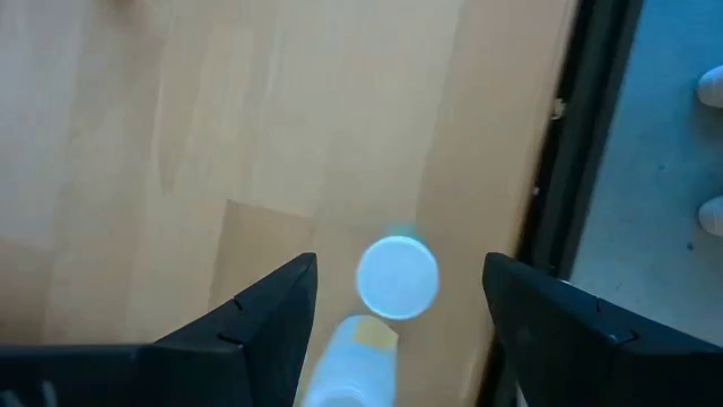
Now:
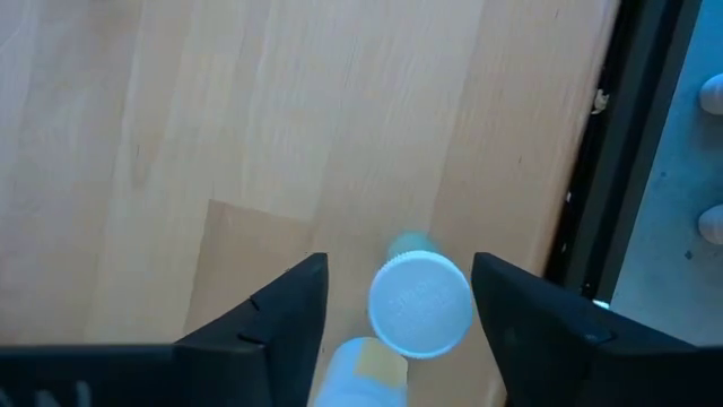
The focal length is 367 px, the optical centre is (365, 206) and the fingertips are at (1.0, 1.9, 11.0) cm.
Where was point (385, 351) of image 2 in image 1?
[377, 324]
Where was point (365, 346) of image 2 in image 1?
[360, 322]
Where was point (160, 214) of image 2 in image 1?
[185, 213]
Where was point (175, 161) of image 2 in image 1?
[196, 166]
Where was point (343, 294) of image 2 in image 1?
[340, 280]
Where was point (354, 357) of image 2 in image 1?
[351, 332]
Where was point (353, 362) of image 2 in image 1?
[350, 336]
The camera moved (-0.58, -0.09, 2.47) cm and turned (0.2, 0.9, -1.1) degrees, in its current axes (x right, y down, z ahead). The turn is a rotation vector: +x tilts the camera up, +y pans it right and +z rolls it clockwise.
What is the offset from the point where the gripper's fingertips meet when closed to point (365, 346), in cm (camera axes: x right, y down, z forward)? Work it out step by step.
Match in image 1: (360, 322)
Lens distortion: small
With the camera's turn undone = (360, 322) rotated by (-0.2, -0.9, 1.1) degrees = (352, 323)
Parallax in y = 323 − 346 = -23 px
Pixels from centre = 323 − 206 = 117 px
Depth = (focal length × move down − pixels from centre × move ahead) / parallax = (367 × (-0.09) − 117 × 2.47) / (-23) = (-33.03 − 288.99) / (-23) = -322.02 / (-23) = 14.0 cm
Right of the camera = (x − centre x) × depth / focal length = (365 − 365) × 14.0 / 367 = 0.0 cm
Down from the camera = (y − centre y) × depth / focal length = (346 − 206) × 14.0 / 367 = 5.3 cm
From the fingertips = (right, down, depth) − fingertips = (0.0, 5.3, 14.0) − (1.0, 1.9, 11.0) = (-1.0, 3.4, 3.0) cm
Between the fingers? no
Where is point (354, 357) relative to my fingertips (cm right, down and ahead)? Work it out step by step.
Match in image 1: (351, 332)
Lens distortion: small
With the camera's turn undone = (351, 332) rotated by (-0.2, -0.9, 1.1) degrees = (343, 333)
Parallax in y = 333 − 357 = -24 px
Pixels from centre = 333 − 206 = 127 px
Depth = (focal length × move down − pixels from centre × move ahead) / parallax = (367 × (-0.09) − 127 × 2.47) / (-24) = (-33.03 − 313.69) / (-24) = -346.72 / (-24) = 14.4 cm
Right of the camera = (x − centre x) × depth / focal length = (354 − 365) × 14.4 / 367 = -0.4 cm
Down from the camera = (y − centre y) × depth / focal length = (357 − 206) × 14.4 / 367 = 5.9 cm
From the fingertips = (right, down, depth) − fingertips = (-0.4, 5.9, 14.4) − (1.0, 1.9, 11.0) = (-1.4, 4.0, 3.4) cm
Between the fingers? no
